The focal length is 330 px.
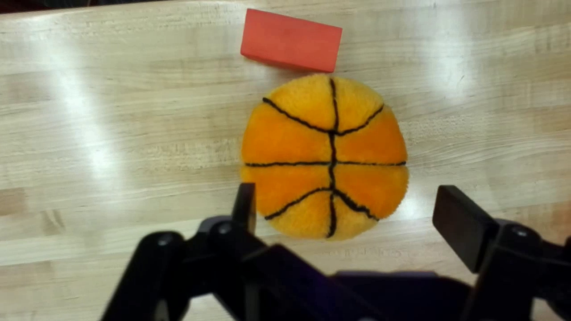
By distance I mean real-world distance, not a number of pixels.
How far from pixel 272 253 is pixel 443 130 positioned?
0.297 metres

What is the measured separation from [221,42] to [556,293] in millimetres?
291

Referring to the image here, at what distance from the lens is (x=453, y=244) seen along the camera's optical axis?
0.469 ft

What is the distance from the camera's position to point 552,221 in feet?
1.185

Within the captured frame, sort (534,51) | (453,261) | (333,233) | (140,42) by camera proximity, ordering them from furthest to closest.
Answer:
(453,261) → (534,51) → (140,42) → (333,233)

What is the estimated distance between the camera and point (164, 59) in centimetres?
30.5

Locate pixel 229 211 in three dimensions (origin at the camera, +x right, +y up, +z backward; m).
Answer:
(-0.059, -0.053, -0.340)

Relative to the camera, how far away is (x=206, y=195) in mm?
335

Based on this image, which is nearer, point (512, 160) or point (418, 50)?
point (418, 50)

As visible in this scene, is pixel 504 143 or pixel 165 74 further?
pixel 504 143

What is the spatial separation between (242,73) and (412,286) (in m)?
0.262

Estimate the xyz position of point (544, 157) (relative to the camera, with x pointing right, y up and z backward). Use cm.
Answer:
(27.2, 0.4, -34.5)

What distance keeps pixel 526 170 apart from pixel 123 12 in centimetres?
43.0

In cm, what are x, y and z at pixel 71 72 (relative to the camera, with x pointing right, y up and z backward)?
(-19.9, 8.2, -30.3)

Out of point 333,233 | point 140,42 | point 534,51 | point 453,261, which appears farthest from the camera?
point 453,261

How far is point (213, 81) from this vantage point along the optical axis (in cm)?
31.2

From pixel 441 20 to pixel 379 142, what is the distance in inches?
6.66

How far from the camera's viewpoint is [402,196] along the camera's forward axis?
249mm

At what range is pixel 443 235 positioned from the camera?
0.501 ft

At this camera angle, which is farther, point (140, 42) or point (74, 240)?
point (74, 240)

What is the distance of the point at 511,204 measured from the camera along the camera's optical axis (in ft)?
1.164

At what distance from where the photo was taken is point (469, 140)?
0.338 m

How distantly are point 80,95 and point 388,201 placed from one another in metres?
0.292
